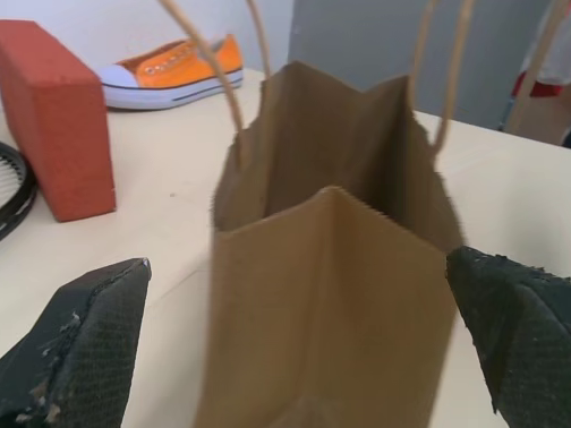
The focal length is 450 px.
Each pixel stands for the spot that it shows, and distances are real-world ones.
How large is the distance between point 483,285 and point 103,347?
7.0 cm

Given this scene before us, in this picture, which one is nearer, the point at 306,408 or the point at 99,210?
the point at 306,408

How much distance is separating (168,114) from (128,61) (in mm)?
86

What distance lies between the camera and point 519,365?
0.075 metres

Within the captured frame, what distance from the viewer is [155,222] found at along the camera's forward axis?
378 mm

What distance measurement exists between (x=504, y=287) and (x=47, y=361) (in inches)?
2.96

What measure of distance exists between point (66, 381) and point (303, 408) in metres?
0.184

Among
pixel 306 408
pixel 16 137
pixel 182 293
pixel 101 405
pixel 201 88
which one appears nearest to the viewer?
pixel 101 405

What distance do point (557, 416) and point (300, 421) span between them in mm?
171

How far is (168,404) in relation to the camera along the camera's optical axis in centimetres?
23.0

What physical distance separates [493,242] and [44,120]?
1.242ft

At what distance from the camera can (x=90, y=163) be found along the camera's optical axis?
1.142 feet

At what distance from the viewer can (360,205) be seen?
0.159m

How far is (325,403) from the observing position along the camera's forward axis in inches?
8.61

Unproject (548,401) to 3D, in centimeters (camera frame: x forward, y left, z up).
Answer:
(6.9, -4.1, -2.9)

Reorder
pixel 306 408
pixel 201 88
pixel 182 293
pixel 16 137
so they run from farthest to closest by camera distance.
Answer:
pixel 201 88, pixel 16 137, pixel 182 293, pixel 306 408

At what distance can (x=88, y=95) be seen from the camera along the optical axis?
325 millimetres

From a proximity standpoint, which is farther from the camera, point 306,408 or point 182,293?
point 182,293

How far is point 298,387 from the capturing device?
21.9cm

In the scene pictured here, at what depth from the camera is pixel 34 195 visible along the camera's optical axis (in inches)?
14.82

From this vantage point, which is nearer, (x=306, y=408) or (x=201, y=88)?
(x=306, y=408)

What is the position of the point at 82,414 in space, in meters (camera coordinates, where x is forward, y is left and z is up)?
(0.062, 0.029, -0.029)

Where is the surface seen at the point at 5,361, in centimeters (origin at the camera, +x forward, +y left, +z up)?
(6.3, 4.1, -2.2)
